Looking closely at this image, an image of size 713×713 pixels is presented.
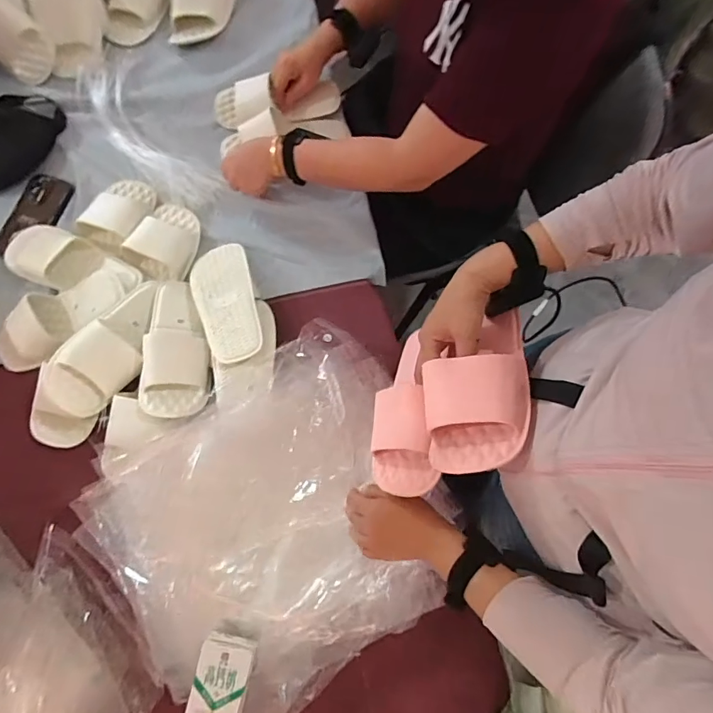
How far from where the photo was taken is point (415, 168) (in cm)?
62.2

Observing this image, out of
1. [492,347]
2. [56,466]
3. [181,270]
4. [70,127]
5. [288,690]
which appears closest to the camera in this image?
[492,347]

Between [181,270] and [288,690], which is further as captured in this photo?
[181,270]

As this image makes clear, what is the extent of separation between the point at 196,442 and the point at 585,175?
0.827m

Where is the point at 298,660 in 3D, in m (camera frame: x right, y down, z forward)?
(-0.074, 0.390, 0.576)

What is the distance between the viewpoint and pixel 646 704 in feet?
0.981

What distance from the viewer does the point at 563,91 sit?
68.7 cm

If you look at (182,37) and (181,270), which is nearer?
(181,270)

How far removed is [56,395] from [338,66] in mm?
704

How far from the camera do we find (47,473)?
0.636m

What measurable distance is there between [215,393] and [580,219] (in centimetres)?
50.1

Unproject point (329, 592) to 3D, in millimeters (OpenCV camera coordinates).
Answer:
(-34, 304, 577)

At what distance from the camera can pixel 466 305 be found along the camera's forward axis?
456mm

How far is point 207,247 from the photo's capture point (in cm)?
74.9

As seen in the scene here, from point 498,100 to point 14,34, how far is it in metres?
0.832

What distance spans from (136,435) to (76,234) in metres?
0.366

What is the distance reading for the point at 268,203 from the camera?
76.3 cm

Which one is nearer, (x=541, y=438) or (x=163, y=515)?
(x=541, y=438)

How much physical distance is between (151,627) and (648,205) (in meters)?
0.737

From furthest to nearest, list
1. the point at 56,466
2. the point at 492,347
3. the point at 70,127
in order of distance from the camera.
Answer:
the point at 70,127, the point at 56,466, the point at 492,347

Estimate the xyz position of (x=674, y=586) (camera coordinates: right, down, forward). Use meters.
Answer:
(0.179, 0.129, 0.252)

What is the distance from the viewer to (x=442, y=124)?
1.841 ft

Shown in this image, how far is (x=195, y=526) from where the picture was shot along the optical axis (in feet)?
1.977
